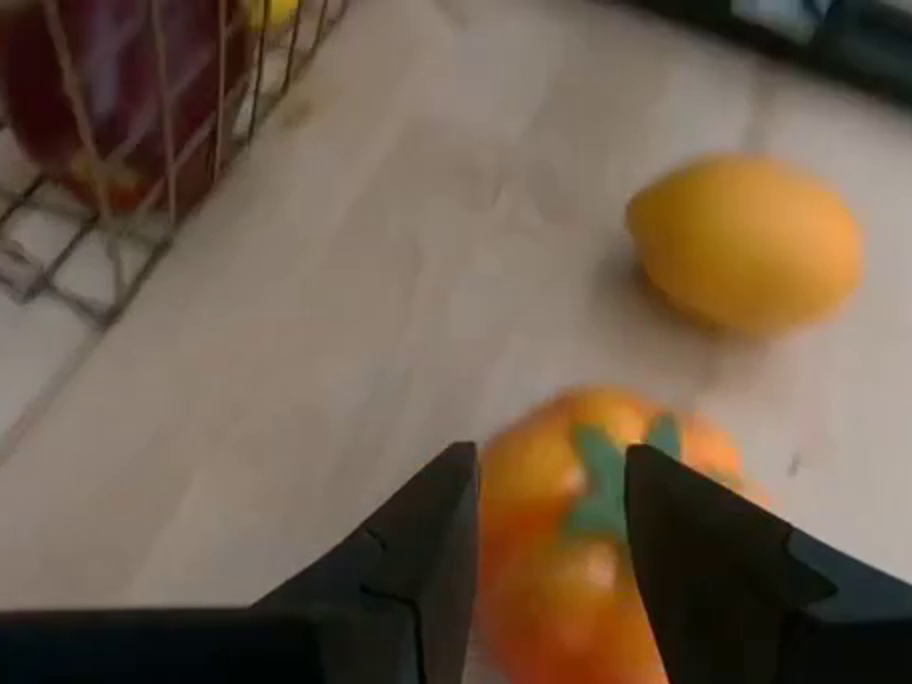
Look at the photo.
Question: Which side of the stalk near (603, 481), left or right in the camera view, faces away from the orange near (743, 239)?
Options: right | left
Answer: left

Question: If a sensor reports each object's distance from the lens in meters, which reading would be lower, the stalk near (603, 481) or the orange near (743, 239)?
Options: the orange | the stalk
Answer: the stalk

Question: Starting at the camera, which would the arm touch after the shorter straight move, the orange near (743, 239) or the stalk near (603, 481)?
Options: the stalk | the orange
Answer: the stalk

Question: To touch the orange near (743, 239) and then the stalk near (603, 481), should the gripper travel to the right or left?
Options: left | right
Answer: left

